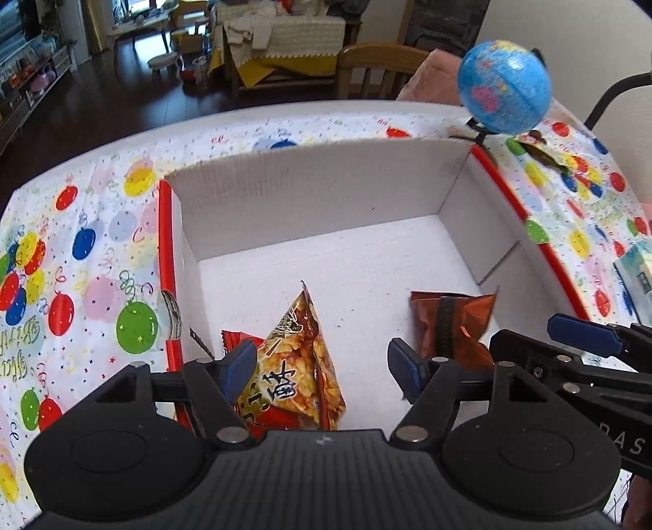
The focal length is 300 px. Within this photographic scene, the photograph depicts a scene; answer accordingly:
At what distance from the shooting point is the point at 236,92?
162.6cm

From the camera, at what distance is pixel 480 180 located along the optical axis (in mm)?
258

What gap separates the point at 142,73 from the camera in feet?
6.753

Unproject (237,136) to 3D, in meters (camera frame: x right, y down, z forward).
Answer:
(-0.119, -0.189, 0.385)

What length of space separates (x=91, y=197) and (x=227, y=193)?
0.246m

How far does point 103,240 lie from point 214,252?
145 mm

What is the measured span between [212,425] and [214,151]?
14.87 inches

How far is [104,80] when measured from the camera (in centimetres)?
202.8

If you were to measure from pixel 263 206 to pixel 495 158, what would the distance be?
417 millimetres

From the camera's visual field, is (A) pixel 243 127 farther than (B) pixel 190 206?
Yes

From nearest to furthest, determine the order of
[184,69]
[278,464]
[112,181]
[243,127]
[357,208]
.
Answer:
[278,464]
[357,208]
[112,181]
[243,127]
[184,69]

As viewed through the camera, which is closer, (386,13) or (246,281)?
(246,281)

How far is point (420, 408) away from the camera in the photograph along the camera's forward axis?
0.070m

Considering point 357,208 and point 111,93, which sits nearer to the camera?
point 357,208

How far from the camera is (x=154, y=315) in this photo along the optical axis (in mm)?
245

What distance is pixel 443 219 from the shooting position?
33.4 centimetres

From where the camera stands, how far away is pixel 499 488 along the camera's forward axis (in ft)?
0.124

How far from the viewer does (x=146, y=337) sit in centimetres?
23.3

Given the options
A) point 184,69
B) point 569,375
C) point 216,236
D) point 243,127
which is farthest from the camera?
point 184,69

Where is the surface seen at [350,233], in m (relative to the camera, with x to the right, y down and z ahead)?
(0.028, -0.039, 0.314)

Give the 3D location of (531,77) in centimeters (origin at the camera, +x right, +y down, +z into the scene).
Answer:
(25.3, -23.6, 24.8)

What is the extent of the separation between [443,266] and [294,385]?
214mm

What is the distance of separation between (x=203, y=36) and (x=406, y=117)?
2715 mm
